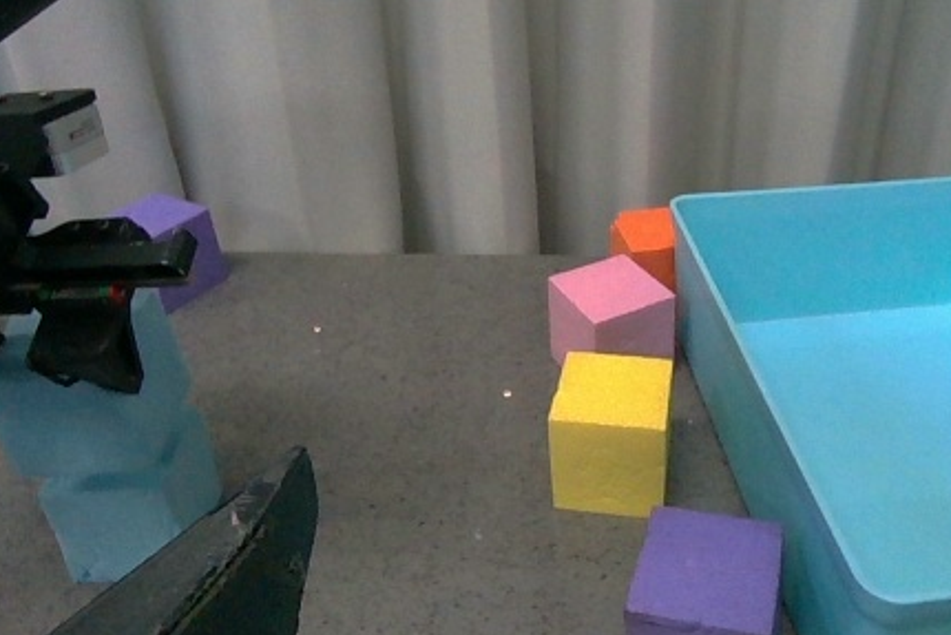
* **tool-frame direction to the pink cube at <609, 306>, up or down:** down
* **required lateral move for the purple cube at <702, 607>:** right
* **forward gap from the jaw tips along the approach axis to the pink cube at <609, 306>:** 36.8 centimetres
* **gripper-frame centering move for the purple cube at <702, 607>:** right: 3.6 centimetres, down: 21.2 centimetres
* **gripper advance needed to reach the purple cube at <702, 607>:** 15.4 centimetres
